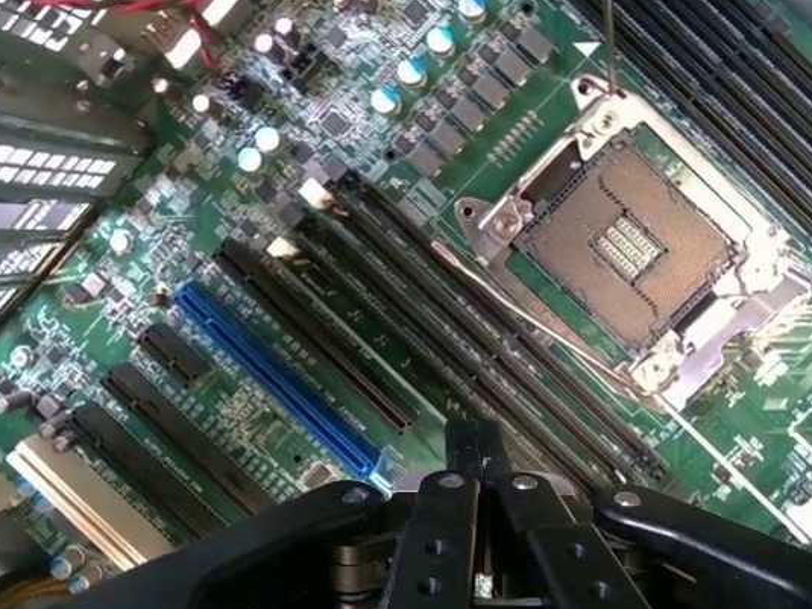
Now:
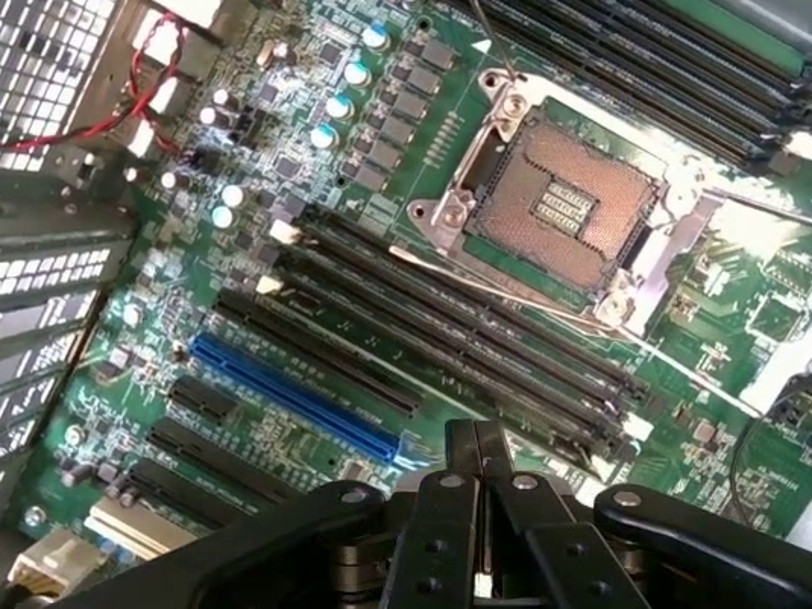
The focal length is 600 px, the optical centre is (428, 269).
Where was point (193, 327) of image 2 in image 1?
[185, 272]
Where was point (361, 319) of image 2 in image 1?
[374, 312]
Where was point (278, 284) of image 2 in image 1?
[292, 250]
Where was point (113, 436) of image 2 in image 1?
[64, 369]
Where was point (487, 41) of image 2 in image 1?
[593, 44]
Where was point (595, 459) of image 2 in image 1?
hidden
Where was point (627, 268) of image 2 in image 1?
[679, 331]
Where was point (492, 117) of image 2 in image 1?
[576, 128]
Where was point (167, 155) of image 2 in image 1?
[207, 76]
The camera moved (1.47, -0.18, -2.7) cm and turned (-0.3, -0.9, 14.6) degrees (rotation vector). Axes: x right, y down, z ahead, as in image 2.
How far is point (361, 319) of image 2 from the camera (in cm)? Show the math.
Match in image 1: (374, 312)
Lens distortion: small
With the camera's turn undone = (374, 312) rotated by (0.3, 0.9, -14.6) degrees = (396, 320)
Shift in x = 396 − 361 = 35 px
Pixels from centre = 396 − 428 = -32 px
Depth = (focal length × move right − pixels from centre × move ahead) ÷ shift = (600 × 1.47 − (-32) × (-2.7)) ÷ 35 = (882 − 86.4) ÷ 35 = 795.6 ÷ 35 = 22.7 cm
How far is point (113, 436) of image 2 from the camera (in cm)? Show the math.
Match in image 1: (64, 369)
Lens distortion: small
With the camera's turn undone = (64, 369) rotated by (0.3, 0.9, -14.6) degrees = (113, 451)
Shift in y = 451 − 436 = 15 px
Pixels from centre = 451 − 269 = 182 px
Depth = (focal length × move down − pixels from centre × move ahead) ÷ shift = (600 × (-0.18) − 182 × (-2.7)) ÷ 15 = (-108 − (-491.4)) ÷ 15 = 383.4 ÷ 15 = 25.6 cm
